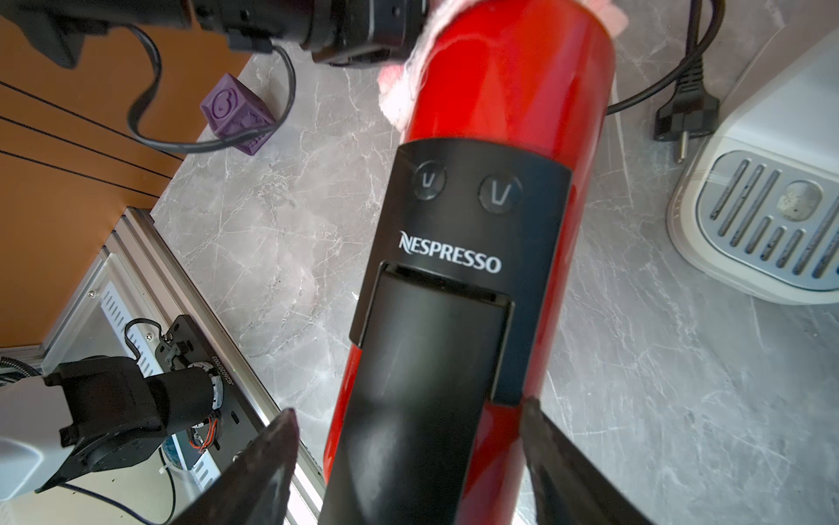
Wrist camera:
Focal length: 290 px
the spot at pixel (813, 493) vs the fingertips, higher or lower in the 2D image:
lower
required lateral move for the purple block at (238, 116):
left
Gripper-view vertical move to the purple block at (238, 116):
up
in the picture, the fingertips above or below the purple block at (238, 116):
below
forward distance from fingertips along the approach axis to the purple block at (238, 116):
321 millimetres
